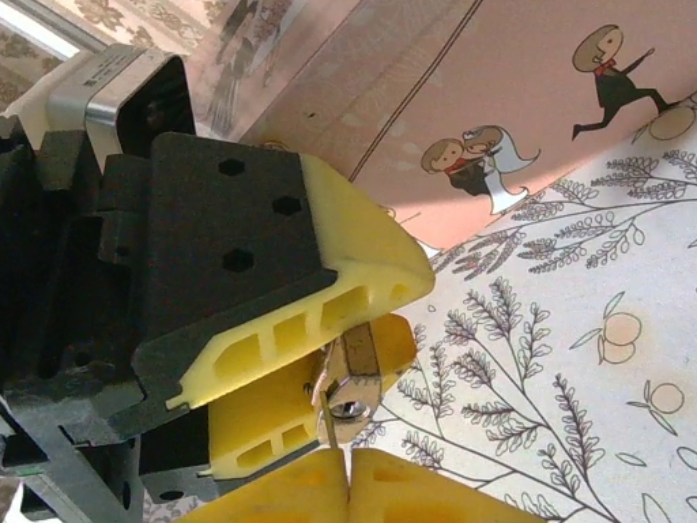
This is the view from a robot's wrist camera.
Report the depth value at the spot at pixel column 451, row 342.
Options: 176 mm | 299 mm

176 mm

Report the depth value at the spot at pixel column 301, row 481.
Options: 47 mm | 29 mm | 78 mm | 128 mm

78 mm

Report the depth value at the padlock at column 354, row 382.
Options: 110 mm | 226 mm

110 mm

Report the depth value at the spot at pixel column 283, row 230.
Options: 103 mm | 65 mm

103 mm

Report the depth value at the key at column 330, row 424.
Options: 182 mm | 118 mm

118 mm

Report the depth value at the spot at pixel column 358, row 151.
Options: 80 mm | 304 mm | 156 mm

156 mm

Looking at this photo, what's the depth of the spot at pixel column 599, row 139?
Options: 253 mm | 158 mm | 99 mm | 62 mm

158 mm

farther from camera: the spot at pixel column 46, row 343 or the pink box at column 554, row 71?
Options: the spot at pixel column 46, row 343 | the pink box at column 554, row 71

the pink box at column 554, row 71

